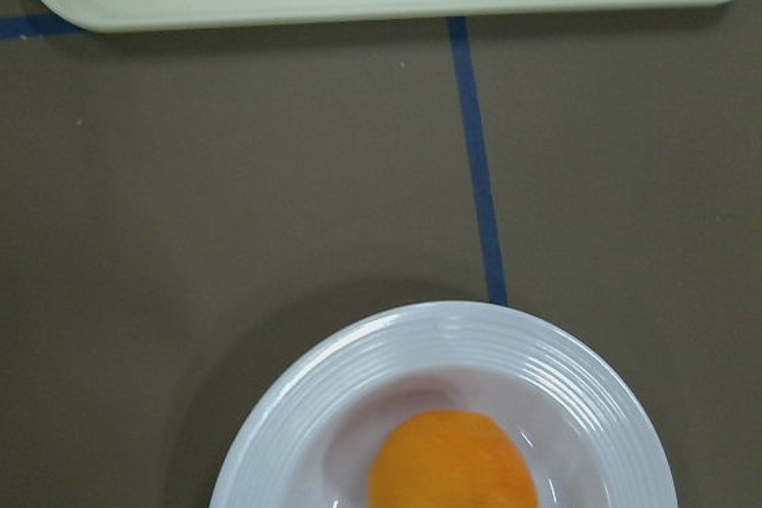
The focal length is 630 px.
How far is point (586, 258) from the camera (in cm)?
33.5
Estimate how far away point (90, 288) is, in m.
0.296
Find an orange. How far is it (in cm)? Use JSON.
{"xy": [451, 488], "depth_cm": 26.4}
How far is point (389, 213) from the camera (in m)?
0.319
